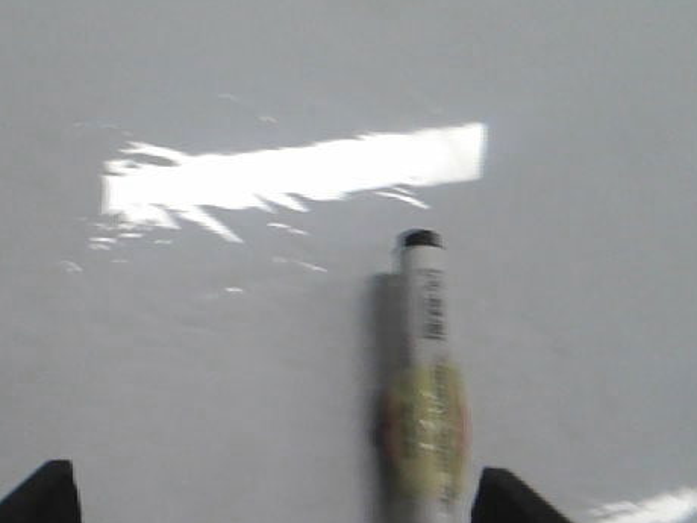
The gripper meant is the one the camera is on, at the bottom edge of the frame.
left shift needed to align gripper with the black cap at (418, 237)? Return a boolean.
False
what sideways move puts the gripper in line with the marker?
5.0 cm to the right
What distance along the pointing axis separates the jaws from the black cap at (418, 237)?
About 15.9 cm
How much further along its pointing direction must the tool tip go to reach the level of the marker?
About 11.1 cm
